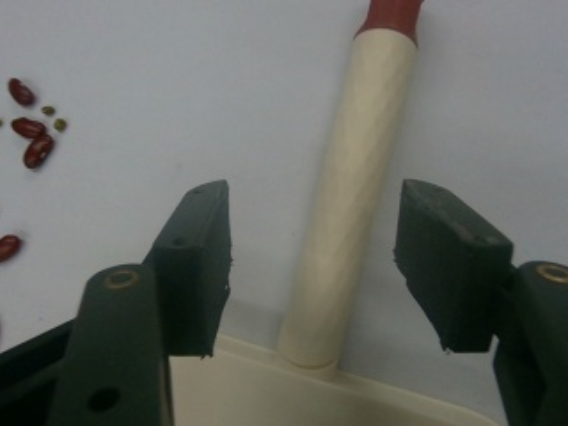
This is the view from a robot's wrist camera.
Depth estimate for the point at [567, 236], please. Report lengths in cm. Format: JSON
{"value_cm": 13.0}
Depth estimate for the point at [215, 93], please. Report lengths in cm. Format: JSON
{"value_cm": 16.7}
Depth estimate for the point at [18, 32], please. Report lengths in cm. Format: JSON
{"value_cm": 19.5}
